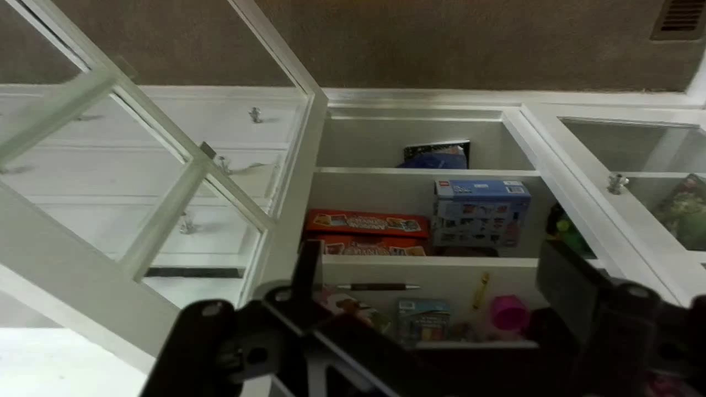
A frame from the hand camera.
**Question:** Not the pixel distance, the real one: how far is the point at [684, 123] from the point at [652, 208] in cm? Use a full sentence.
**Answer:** Going straight from the point at [684, 123] to the point at [652, 208] covers 32.5 centimetres.

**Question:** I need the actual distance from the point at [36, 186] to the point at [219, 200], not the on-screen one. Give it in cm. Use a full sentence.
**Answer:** The distance from the point at [36, 186] to the point at [219, 200] is 22.7 centimetres.

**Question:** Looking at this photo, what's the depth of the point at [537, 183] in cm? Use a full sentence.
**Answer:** In camera coordinates, the point at [537, 183] has a depth of 88.1 centimetres.

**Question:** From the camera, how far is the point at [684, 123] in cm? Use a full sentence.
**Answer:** The range from the camera to the point at [684, 123] is 107.0 centimetres.

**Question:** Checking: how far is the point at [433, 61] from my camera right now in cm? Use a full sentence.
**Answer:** The distance from the camera to the point at [433, 61] is 116.4 centimetres.

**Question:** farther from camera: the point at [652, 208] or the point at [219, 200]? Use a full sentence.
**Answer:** Ranking the point at [652, 208] and the point at [219, 200] by depth, the farther comes out as the point at [652, 208].

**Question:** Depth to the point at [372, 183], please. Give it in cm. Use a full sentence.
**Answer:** The camera sees the point at [372, 183] at a depth of 91.8 centimetres.

